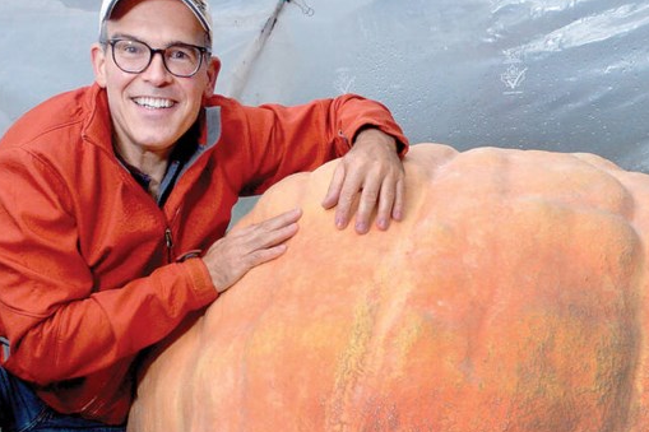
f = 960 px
Checking: how far is the black-framed glasses seen at x=171, y=56 from the red jacket seen at x=114, y=238 (metres)? Roughly is fine. Use a full sentence.
A string stretched from the black-framed glasses seen at x=171, y=56 to the red jacket seen at x=114, y=238 would measure 0.3 metres.
Looking at this photo, what's the depth of the red jacket (metres)? Roughly is fine. Use a full sentence.
By my estimate, the red jacket is 1.4 metres from the camera.
Find the distance between the black-framed glasses and the camera. Measure in metres. Roughly is fine. Use a full sentence.
The distance from the camera to the black-framed glasses is 1.4 metres.
